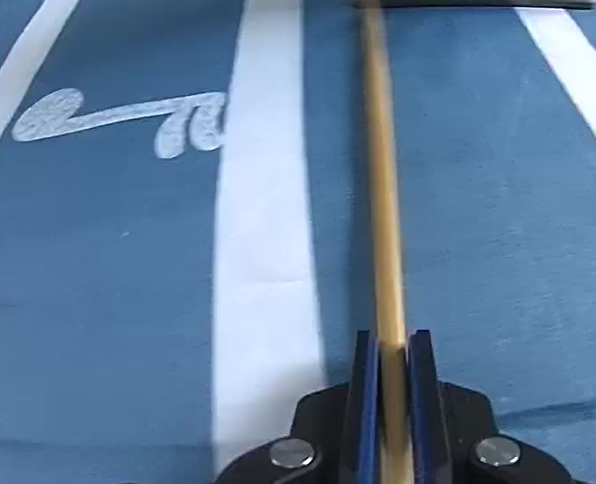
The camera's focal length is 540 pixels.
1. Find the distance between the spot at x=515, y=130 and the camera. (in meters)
Approx. 0.178 meters
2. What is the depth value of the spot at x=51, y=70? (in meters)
Approx. 0.235 meters
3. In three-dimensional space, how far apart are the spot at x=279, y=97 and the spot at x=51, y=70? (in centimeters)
Approx. 12.4 centimeters
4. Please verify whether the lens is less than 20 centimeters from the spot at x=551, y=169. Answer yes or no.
Yes
